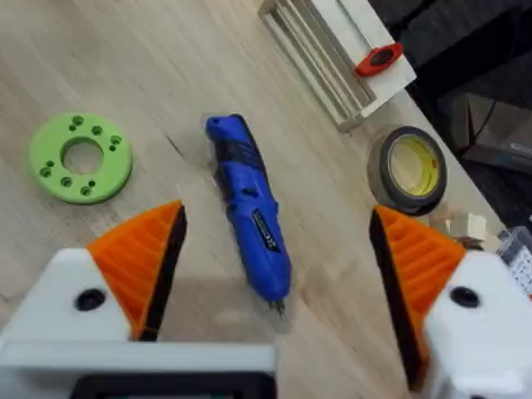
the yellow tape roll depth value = 0.54 m
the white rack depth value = 0.48 m
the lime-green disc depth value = 0.40 m
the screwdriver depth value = 0.41 m
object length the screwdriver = 0.22 m
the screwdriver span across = 0.05 m
